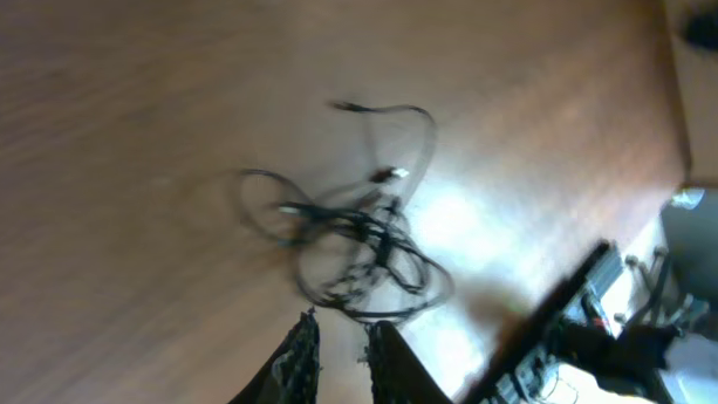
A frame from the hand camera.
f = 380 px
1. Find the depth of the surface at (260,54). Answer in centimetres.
34.1 centimetres
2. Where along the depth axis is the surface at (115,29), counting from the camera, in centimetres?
28.5 centimetres
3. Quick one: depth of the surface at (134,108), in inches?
11.6 inches
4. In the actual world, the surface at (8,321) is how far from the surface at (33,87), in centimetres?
16.7 centimetres
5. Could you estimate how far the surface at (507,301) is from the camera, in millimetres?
527 millimetres
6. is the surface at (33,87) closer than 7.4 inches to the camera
nope
